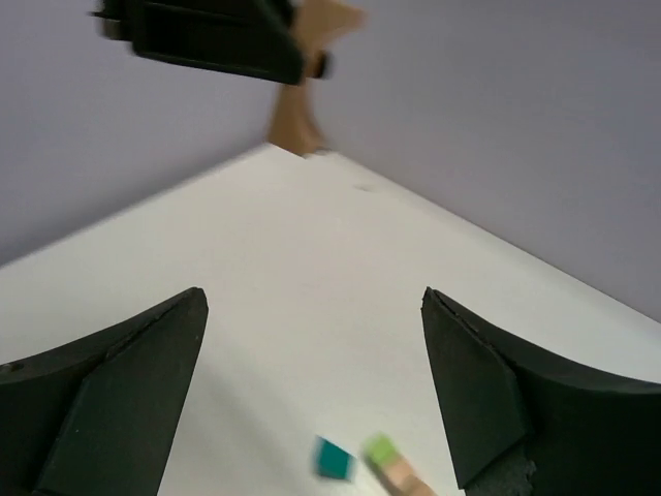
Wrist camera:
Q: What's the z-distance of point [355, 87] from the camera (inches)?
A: Point [355, 87] sits about 27.9 inches away.
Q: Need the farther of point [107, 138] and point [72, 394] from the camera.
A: Farther: point [107, 138]
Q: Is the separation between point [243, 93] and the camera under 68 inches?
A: Yes
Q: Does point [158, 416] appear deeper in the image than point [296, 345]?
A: No
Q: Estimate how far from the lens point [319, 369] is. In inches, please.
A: About 19.4 inches from the camera.
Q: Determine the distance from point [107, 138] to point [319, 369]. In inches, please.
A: Around 22.2 inches, point to point.
